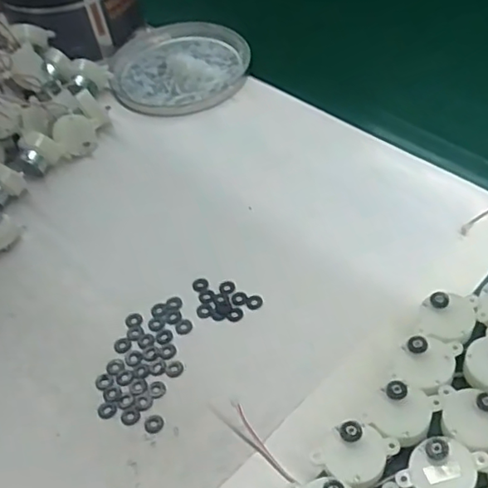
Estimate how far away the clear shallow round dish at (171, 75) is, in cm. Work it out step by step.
Endpoints: (110, 68), (250, 62)
Real size ≈ 13.3 cm
Size in the image = √((250 − 110)² + (68 − 62)²) = 140 px
Focal length ≈ 610 px
Depth = focal length × real size / size in the image = 610 × 13.3 / 140 = 58.0 cm
